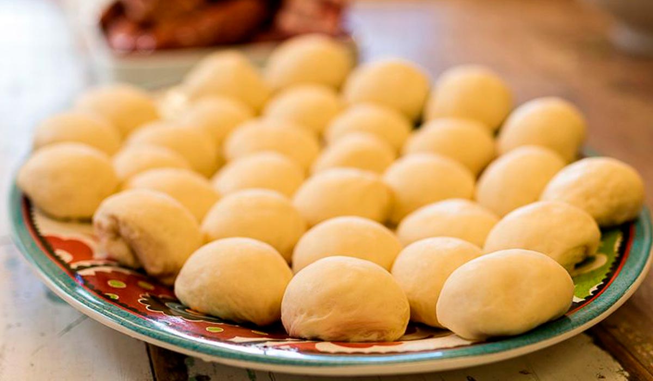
Tell me how far into the scene the pale dough roll located at (503, 295) sits, measured from the camera.
48.0cm
Depth reading at the pile of dough balls?
60.6cm
From the pale dough roll located at (503, 295), how far is the pile of dough balls located at (337, 190)?
14.9cm
Please identify which of point (421, 192) and point (535, 264) is nearest the camera.
Point (535, 264)
the camera and point (433, 275) less than 72cm apart? (yes/no)
Yes
I'd like the distance from the camera to point (180, 299).
53.8cm
